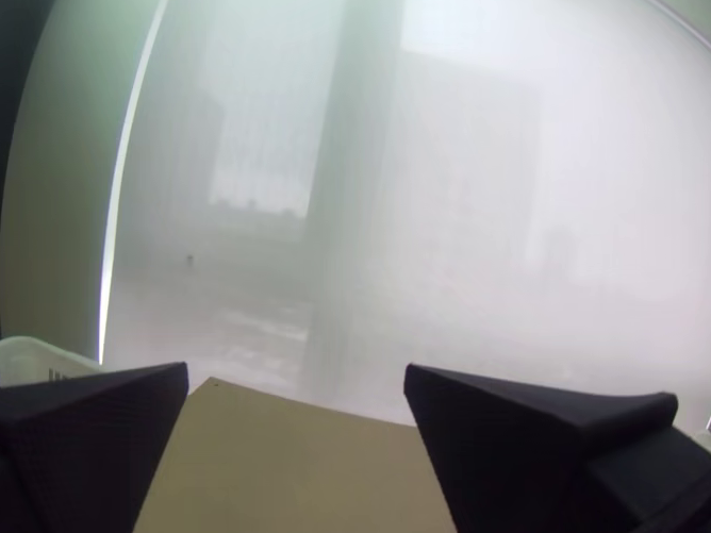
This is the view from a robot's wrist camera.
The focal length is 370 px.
> Please report the distance between the lens and the surface at column 449, row 260.
0.693 metres
> Please report the distance between the lens and the surface at column 434, row 178.
0.680 metres
> Please report the distance between the lens and the surface at column 9, row 334.
0.783 metres
> Please report the distance between the lens and the surface at column 559, row 180.
0.668 metres
> Please report the distance between the lens and the surface at column 219, row 435.
0.445 metres
